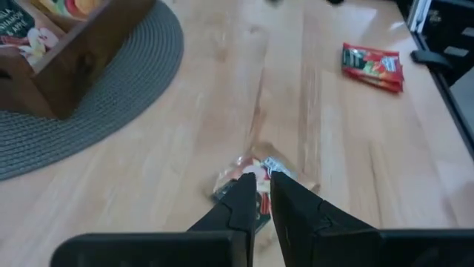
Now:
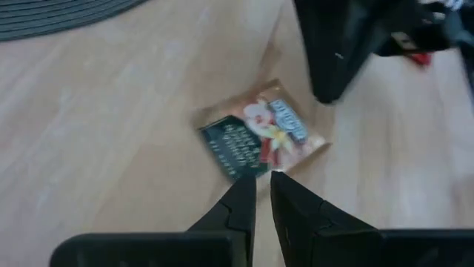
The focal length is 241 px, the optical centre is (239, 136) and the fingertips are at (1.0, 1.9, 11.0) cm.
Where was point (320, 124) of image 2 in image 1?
[308, 169]
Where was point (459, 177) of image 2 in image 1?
[449, 192]
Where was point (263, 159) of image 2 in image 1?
[263, 211]
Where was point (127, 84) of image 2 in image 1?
[150, 172]
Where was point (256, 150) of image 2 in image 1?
[257, 205]
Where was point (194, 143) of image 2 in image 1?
[207, 208]
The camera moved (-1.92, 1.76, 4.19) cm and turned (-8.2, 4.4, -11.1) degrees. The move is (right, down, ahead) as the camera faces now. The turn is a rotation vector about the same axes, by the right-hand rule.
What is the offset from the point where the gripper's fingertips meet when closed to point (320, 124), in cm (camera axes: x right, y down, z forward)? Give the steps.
In image 1: (308, 169)
Lens distortion: small
Without the rotation = (308, 169) rotated by (8.2, -4.4, 11.1) degrees = (284, 145)
Disparity in x = 284 - 320 = -36 px
Pixels from centre = 284 - 239 = 45 px
Depth = (focal length * move right - pixels from centre * move ahead) / disparity = (241 * (-1.92) - 45 * 4.19) / (-36) = (-462.72 - 188.55) / (-36) = -651.27 / (-36) = 18.1 cm
Right of the camera = (x - centre x) * depth / focal length = (320 - 239) * 18.1 / 241 = 6.1 cm
Down from the camera = (y - centre y) * depth / focal length = (124 - 136) * 18.1 / 241 = -0.9 cm
Offset = (right, down, depth) - fingertips = (6.1, -0.9, 18.1) - (1.0, 1.9, 11.0) = (5.1, -2.8, 7.1) cm
Between the fingers? no
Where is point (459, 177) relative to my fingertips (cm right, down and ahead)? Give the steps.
In image 1: (449, 192)
Lens distortion: small
Without the rotation = (449, 192) rotated by (8.2, -4.4, 11.1) degrees = (403, 189)
Disparity in x = 403 - 459 = -56 px
Pixels from centre = 403 - 239 = 164 px
Depth = (focal length * move right - pixels from centre * move ahead) / disparity = (241 * (-1.92) - 164 * 4.19) / (-56) = (-462.72 - 687.16) / (-56) = -1149.88 / (-56) = 20.5 cm
Right of the camera ~ 19.1 cm
Down from the camera ~ 3.6 cm
Offset = (right, down, depth) - fingertips = (19.1, 3.6, 20.5) - (1.0, 1.9, 11.0) = (18.1, 1.7, 9.5) cm
Between the fingers? no
